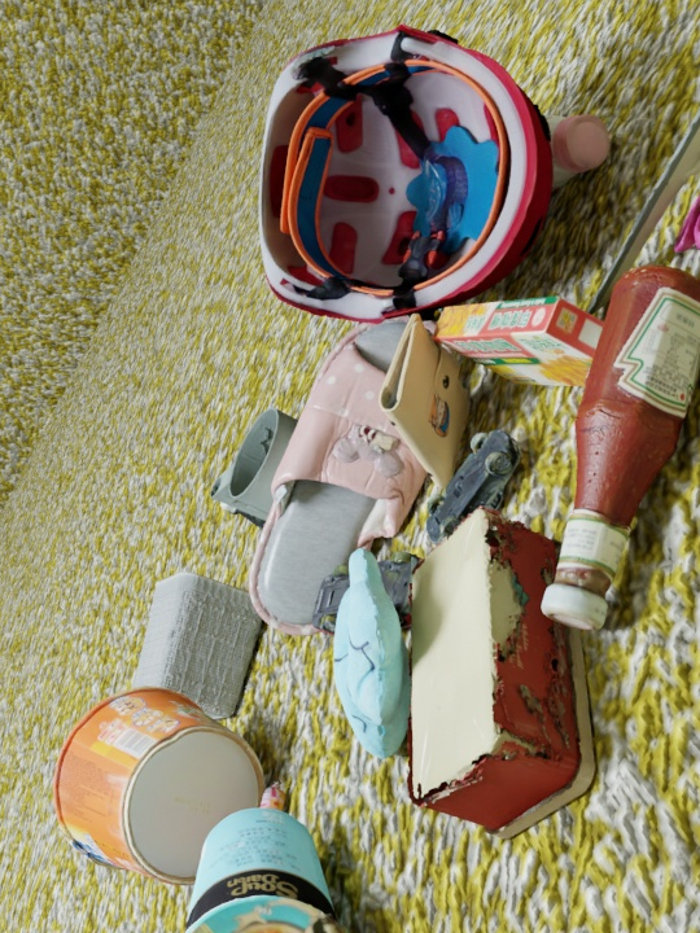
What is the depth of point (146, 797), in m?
0.881
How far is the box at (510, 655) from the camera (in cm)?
66.8
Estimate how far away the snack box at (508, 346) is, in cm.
77.4
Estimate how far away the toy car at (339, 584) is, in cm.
85.7
